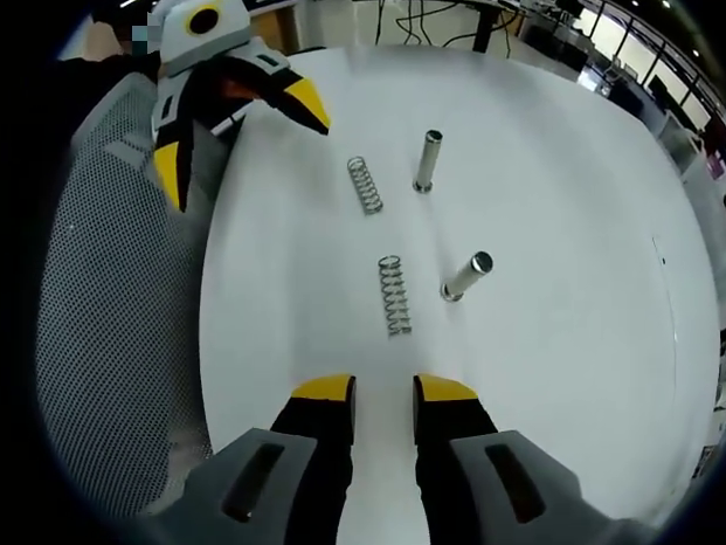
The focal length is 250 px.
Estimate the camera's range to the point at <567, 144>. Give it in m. roughly 0.219 metres
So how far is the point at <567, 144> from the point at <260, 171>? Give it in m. roughly 0.390 metres
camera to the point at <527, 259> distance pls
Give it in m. roughly 0.168 metres
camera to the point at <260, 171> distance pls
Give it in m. roughly 0.214 metres
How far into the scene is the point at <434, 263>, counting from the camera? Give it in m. roughly 0.172 metres
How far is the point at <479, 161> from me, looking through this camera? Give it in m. roughly 0.204 metres
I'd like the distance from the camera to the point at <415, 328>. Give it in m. roughly 0.157 metres
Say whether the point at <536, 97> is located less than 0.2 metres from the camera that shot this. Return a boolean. false
